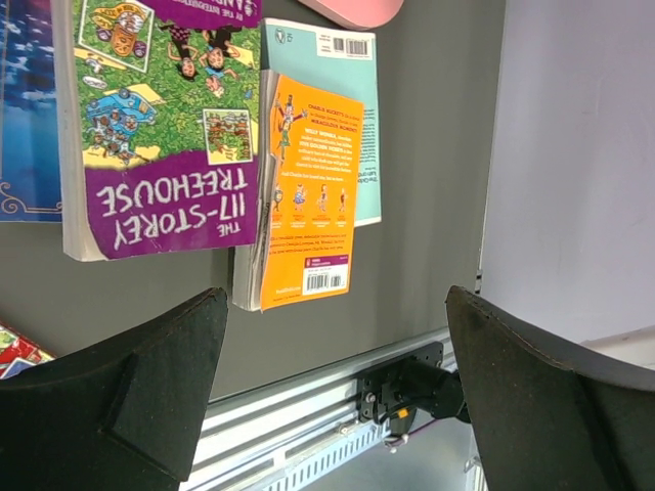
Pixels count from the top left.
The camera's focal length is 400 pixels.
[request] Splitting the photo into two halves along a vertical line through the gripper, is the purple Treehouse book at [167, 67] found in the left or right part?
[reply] left
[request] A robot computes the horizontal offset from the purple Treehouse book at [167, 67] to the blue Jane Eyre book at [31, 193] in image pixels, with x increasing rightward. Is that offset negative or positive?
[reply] negative
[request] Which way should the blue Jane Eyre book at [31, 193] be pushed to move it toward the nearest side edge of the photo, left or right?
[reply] left
